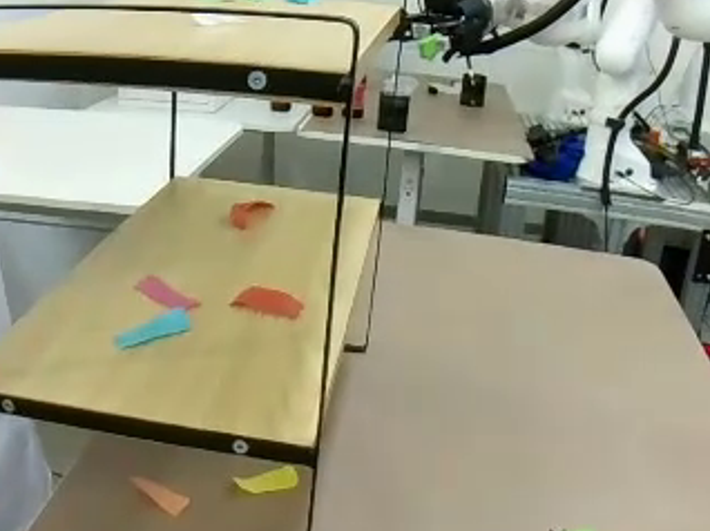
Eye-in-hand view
Query: How much distance separates the camera from the shelf at (x=170, y=199)?
Options: 119.9 centimeters | 70.2 centimeters
Result: 70.2 centimeters
Query: Find which of pixel (x=420, y=351) and pixel (x=135, y=398) lies farther from the camera.
Options: pixel (x=420, y=351) | pixel (x=135, y=398)
Result: pixel (x=420, y=351)
Query: What's the as-the-crow-flies distance from the shelf at (x=170, y=199) to pixel (x=282, y=41)?
Options: 79.3 centimeters | 37.5 centimeters
Result: 37.5 centimeters
Query: Tell me the distance from the viewpoint to pixel (x=516, y=141).
Options: 369.2 centimeters | 136.7 centimeters | 224.6 centimeters
Result: 224.6 centimeters
Query: How far from the camera would you say pixel (x=282, y=41) is?
Options: 59.9 centimeters | 20.8 centimeters | 35.3 centimeters | 12.2 centimeters
Result: 35.3 centimeters
Query: Distance of pixel (x=391, y=112) from the lens?
Options: 217.6 centimeters | 110.0 centimeters | 430.2 centimeters | 55.7 centimeters
Result: 217.6 centimeters
